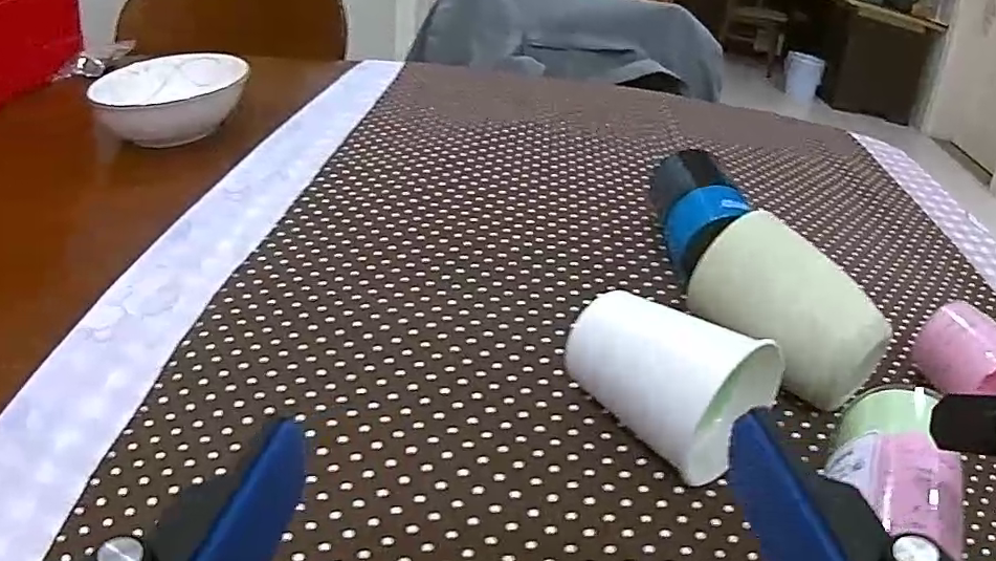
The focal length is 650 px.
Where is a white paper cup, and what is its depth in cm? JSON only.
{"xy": [671, 373], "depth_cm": 26.6}
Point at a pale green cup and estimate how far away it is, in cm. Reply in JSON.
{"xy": [787, 305], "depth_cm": 31.6}
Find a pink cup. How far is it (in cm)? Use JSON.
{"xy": [975, 352], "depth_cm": 30.5}
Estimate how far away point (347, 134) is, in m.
0.59
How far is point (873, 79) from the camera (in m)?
3.54
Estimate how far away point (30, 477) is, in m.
0.23
